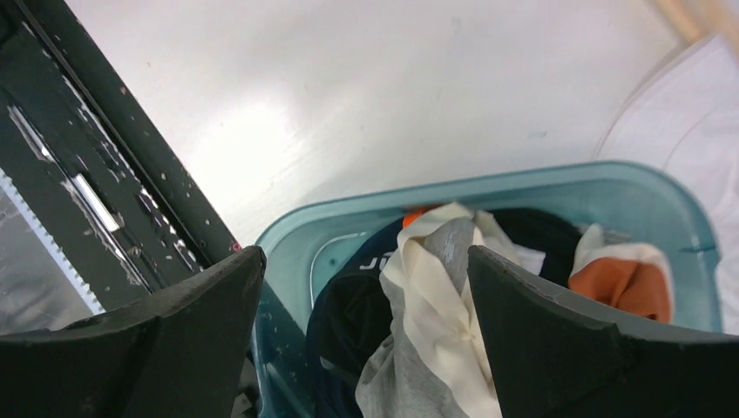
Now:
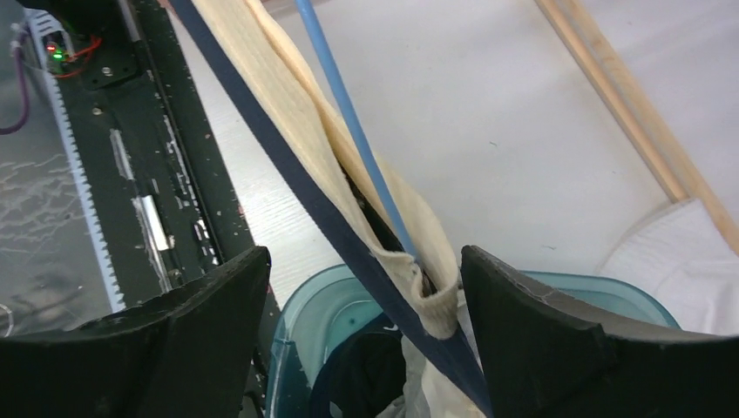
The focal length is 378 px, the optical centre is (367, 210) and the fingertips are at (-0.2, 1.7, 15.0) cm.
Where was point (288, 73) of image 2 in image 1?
out of view
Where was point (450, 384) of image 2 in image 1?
[435, 317]
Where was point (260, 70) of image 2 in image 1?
out of view
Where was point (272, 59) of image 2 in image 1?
out of view
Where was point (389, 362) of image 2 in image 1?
[370, 304]
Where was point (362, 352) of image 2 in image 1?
[339, 300]
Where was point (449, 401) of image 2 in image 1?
[437, 335]
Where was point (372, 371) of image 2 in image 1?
[353, 317]
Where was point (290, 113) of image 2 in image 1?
out of view
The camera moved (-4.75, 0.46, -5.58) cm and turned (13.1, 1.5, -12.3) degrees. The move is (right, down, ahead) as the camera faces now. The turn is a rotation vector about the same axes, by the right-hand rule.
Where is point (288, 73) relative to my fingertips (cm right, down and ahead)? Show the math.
Match in image 1: out of view, so can't triangulate
Estimated depth ≈ 14.1 cm
Right of the camera = (x − centre x) × depth ÷ focal length = (288 − 367) × 14.1 ÷ 378 = -2.9 cm
Down from the camera = (y − centre y) × depth ÷ focal length = (73 − 210) × 14.1 ÷ 378 = -5.1 cm
Offset = (right, down, depth) − fingertips = (-2.9, -5.1, 14.1) − (-0.2, 1.7, 15.0) = (-2.7, -6.8, -0.9) cm
Between the fingers? no
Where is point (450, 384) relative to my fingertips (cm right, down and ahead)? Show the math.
Match in image 1: (435, 317)
Lens distortion: small
Corrected for the turn = (435, 317) rotated by (-13.1, -1.5, 12.3) degrees = (395, 430)
Shift in x = 395 − 450 = -55 px
Pixels from centre = 395 − 367 = 28 px
Depth = (focal length × move right − pixels from centre × move ahead) ÷ shift = (378 × (-4.75) − 28 × (-5.58)) ÷ (-55) = (-1795.5 − (-156.24)) ÷ (-55) = -1639.26 ÷ (-55) = 29.8 cm
Right of the camera = (x − centre x) × depth ÷ focal length = (450 − 367) × 29.8 ÷ 378 = 6.5 cm
Down from the camera = (y − centre y) × depth ÷ focal length = (384 − 210) × 29.8 ÷ 378 = 13.7 cm
Offset = (right, down, depth) − fingertips = (6.5, 13.7, 29.8) − (-0.2, 1.7, 15.0) = (6.7, 12.0, 14.8) cm
Between the fingers? no
